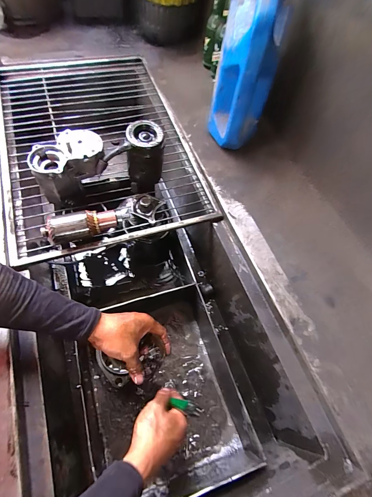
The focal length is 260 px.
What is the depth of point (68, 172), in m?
0.476
